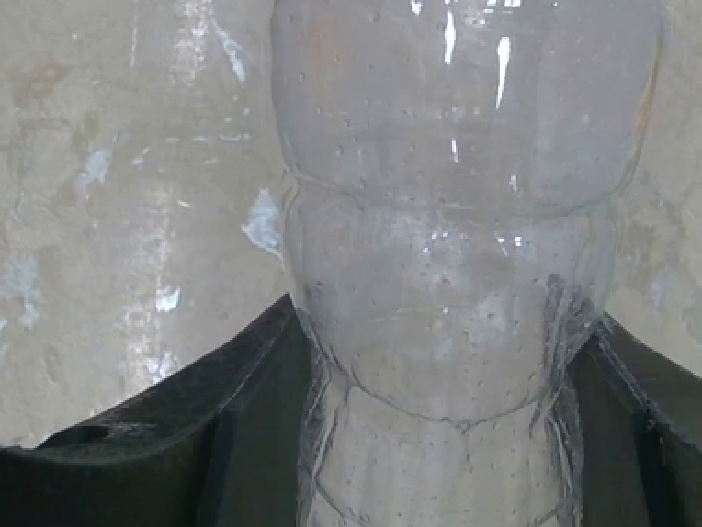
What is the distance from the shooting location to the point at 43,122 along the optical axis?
295mm

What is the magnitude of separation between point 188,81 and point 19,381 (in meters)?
0.132

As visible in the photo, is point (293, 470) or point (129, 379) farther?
point (129, 379)

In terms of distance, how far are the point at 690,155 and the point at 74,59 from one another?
0.259 m

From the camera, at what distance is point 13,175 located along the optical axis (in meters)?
0.295

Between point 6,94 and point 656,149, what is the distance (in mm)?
267

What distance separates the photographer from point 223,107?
0.296 meters

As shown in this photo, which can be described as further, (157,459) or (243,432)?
(243,432)

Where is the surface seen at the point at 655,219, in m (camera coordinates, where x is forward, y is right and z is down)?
(0.298, 0.131, -0.019)

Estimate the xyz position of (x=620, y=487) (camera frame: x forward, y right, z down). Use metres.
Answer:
(0.081, 0.031, 0.026)

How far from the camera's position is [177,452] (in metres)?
0.070

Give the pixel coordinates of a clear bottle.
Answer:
(465,54)

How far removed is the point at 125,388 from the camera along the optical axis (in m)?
0.296

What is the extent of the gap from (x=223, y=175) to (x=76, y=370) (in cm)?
9.3

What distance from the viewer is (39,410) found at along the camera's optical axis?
29.6 cm

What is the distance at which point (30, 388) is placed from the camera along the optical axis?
0.970 ft

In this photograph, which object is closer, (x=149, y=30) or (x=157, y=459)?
(x=157, y=459)

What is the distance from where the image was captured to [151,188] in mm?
296
